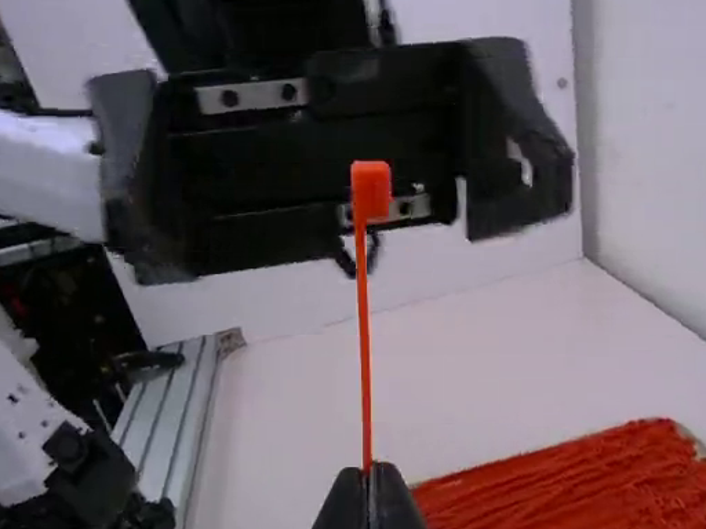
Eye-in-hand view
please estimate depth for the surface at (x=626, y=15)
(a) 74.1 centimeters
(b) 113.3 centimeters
(a) 74.1 centimeters
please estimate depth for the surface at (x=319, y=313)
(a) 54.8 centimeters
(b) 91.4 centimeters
(b) 91.4 centimeters
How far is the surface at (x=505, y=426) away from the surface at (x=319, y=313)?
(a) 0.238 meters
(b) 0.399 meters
(b) 0.399 meters
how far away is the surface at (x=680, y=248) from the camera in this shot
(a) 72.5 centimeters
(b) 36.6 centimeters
(a) 72.5 centimeters
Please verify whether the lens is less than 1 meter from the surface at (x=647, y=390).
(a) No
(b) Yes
(b) Yes
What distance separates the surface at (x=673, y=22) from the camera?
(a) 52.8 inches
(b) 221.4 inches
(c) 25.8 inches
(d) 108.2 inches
(c) 25.8 inches
